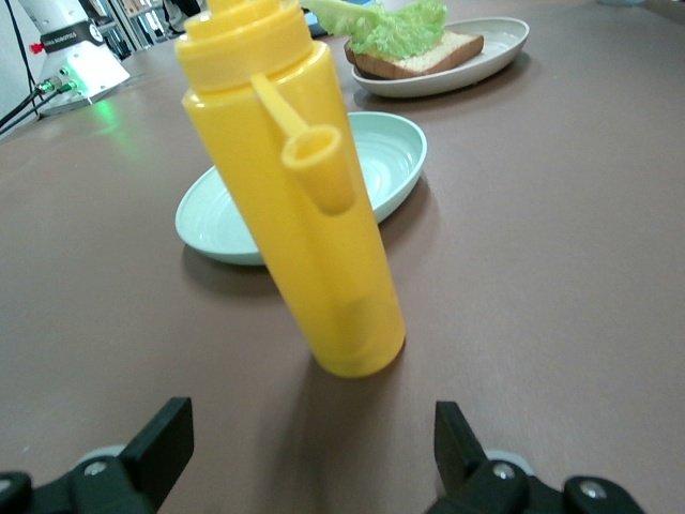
Splitting the photo down the middle, which half would be safe to throw away if the bread slice located at [455, 47] is needed, right or left?
left
If a depth map placed the yellow squeeze bottle located at [262, 102] at the distance where the bread slice located at [455, 47] really is, would the mapped distance for the yellow squeeze bottle located at [262, 102] be too low or too high?
too high
